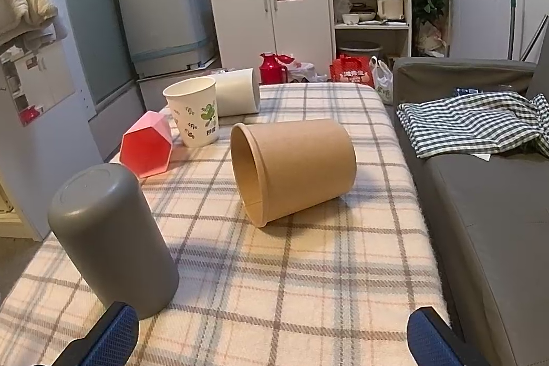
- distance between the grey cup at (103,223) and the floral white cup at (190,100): 24.7cm
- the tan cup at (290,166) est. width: 7.2cm
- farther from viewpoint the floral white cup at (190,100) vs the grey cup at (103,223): the floral white cup
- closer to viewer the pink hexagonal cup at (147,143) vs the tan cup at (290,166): the tan cup
